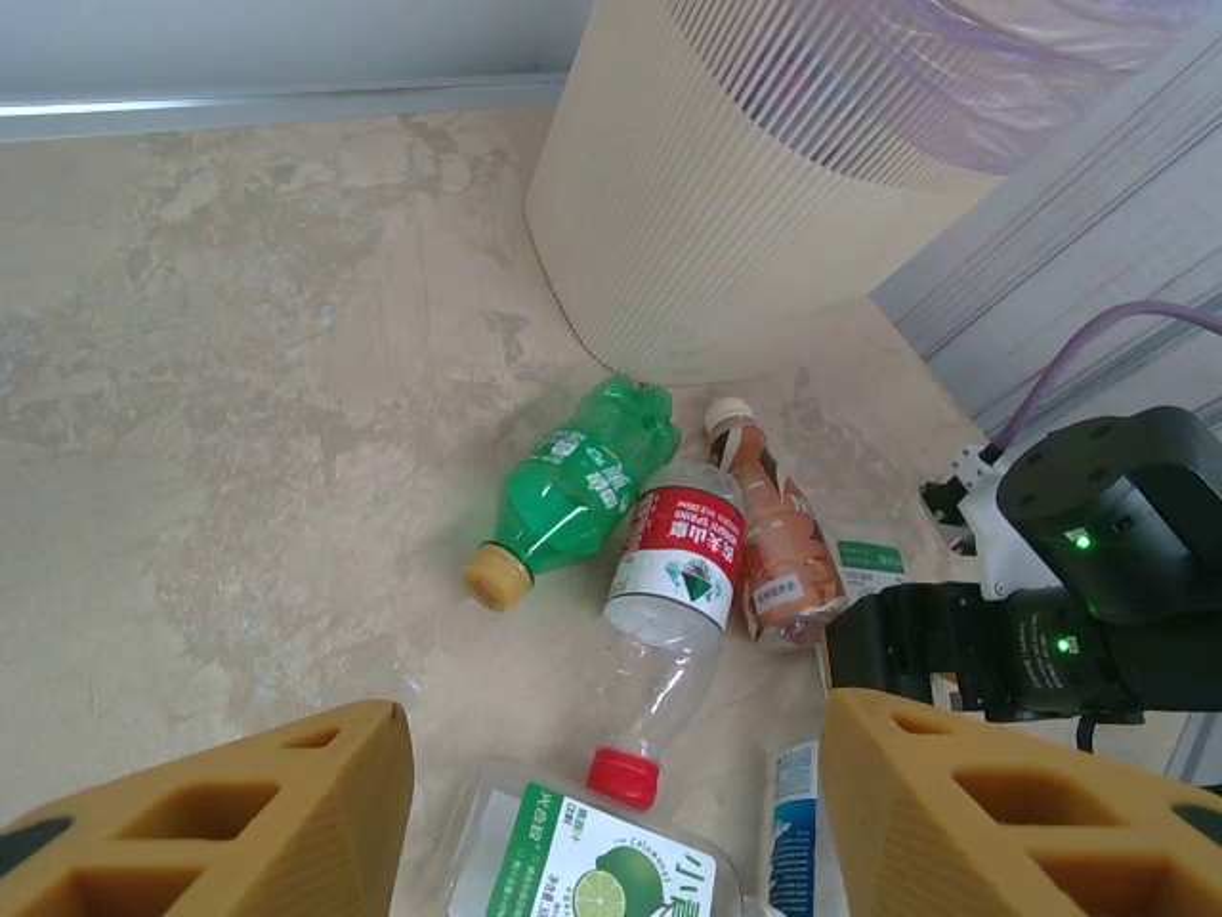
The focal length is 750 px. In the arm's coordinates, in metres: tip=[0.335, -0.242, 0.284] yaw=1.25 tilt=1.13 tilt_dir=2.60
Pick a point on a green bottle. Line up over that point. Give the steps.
Green bottle: pixel (569, 491)
Spot straight below the gripper: (324, 896)
Offset right in the picture ~ 0.072 m
Offset up in the picture ~ 0.174 m
Picture right, in the arm's axes = (cos(yaw), sin(yaw)) = (cos(1.25), sin(1.25)) = (0.315, 0.949)
Picture up, in the arm's axes = (-sin(yaw), cos(yaw)) = (-0.949, 0.315)
Move = offset right * picture right + offset up * picture up = 0.072 * (0.315, 0.949) + 0.174 * (-0.949, 0.315) = (-0.142, 0.123) m
Goal = tip + move = (0.335, -0.242) + (-0.142, 0.123) = (0.193, -0.119) m
Length of the move = sqrt((-0.142)**2 + 0.123**2) = 0.188 m
Lined up already (within 0.02 m)? 0.188 >= 0.02, so no
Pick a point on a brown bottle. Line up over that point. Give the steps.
Brown bottle: pixel (791, 577)
Spot straight below the gripper: (324, 896)
Offset right in the picture ~ 0.201 m
Offset up in the picture ~ 0.153 m
Picture right, in the arm's axes = (cos(yaw), sin(yaw)) = (cos(1.25), sin(1.25)) = (0.315, 0.949)
Picture up, in the arm's axes = (-sin(yaw), cos(yaw)) = (-0.949, 0.315)
Move = offset right * picture right + offset up * picture up = 0.201 * (0.315, 0.949) + 0.153 * (-0.949, 0.315) = (-0.082, 0.239) m
Goal = tip + move = (0.335, -0.242) + (-0.082, 0.239) = (0.253, -0.003) m
Length of the move = sqrt((-0.082)**2 + 0.239**2) = 0.253 m
Lined up already (within 0.02 m)? 0.253 >= 0.02, so no
